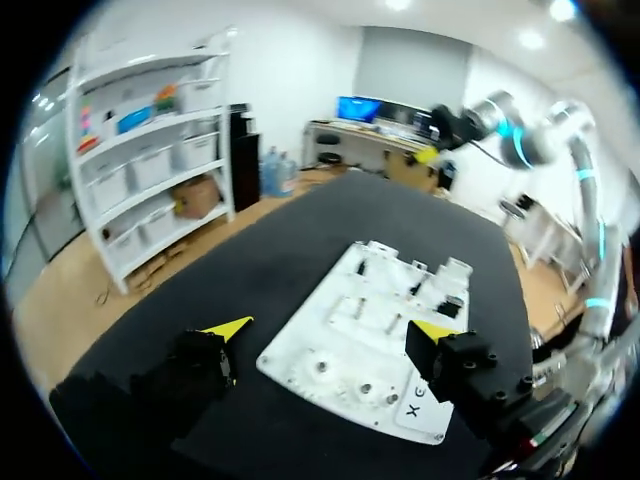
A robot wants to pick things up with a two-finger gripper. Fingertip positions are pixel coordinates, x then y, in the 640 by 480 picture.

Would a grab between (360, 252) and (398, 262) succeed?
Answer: Yes

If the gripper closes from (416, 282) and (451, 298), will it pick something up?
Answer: No

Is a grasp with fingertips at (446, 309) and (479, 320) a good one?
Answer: No

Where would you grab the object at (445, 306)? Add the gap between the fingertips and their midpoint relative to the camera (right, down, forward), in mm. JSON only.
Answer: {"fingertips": [[427, 304], [463, 318]], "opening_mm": 70, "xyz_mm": [185, 107, 286]}

